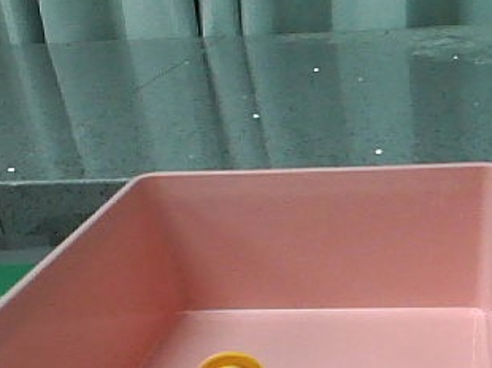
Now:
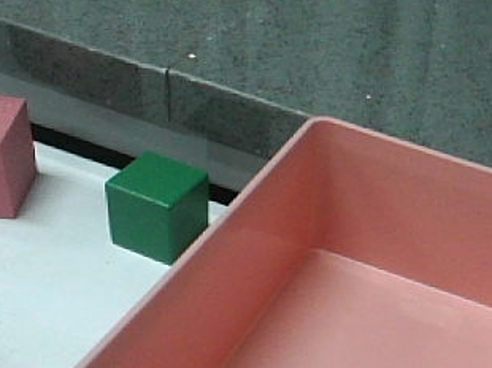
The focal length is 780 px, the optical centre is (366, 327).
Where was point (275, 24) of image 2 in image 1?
[92, 137]
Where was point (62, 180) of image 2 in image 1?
out of view
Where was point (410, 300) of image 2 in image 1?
[287, 324]
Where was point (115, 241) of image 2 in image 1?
out of view
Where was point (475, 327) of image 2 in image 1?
[357, 327]
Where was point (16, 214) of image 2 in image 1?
out of view
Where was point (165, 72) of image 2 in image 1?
out of view
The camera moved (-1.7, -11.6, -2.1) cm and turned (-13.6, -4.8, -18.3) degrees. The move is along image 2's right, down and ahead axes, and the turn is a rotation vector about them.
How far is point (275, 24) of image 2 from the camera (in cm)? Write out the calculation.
Match in image 1: (92, 137)
Lens distortion: small
Corrected for the turn = (92, 137) rotated by (13.6, 4.8, 18.3) degrees = (248, -141)
Parallax in y = -141 - 24 = -165 px
Pixels from centre = -141 - 327 = -468 px
Depth = (focal length * move down - pixels from centre * move ahead) / parallax = (780 * (-11.6) - (-468) * (-2.1)) / (-165) = (-9048 - 982.8) / (-165) = -10030.8 / (-165) = 60.8 cm
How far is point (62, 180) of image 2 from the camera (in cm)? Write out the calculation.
Match in image 1: out of view, so can't triangulate
Depth by eye ≈ 58.0 cm
